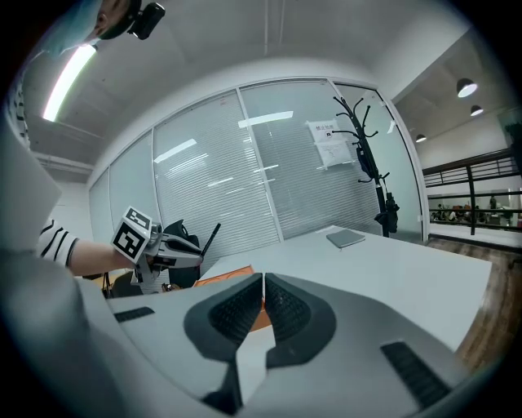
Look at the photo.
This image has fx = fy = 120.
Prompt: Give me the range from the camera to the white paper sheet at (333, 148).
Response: Around 99.0 cm

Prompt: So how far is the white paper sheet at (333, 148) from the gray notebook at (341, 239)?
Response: Around 85.8 cm

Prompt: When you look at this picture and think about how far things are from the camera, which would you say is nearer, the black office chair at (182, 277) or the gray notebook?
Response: The gray notebook

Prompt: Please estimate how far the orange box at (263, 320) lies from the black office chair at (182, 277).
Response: Around 91.3 cm

